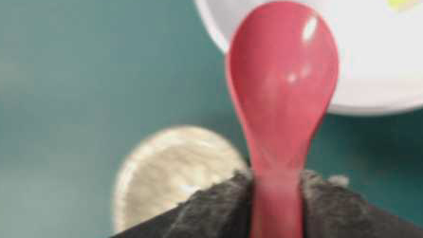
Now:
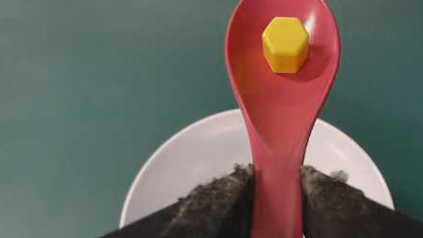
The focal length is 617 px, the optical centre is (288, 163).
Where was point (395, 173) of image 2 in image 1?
out of view
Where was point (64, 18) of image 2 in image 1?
out of view
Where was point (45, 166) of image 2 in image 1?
out of view
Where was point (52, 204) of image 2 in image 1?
out of view
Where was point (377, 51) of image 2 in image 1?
out of view
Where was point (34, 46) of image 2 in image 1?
out of view
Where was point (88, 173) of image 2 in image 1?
out of view
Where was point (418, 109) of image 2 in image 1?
out of view
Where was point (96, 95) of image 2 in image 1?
out of view
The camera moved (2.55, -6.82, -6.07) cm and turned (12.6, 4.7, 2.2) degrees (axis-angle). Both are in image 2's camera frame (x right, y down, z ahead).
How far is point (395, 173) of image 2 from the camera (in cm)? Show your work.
Match in image 1: out of view, so can't triangulate
Depth ≈ 42.7 cm
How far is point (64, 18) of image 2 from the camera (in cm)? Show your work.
Match in image 1: out of view, so can't triangulate
Depth ≈ 49.1 cm
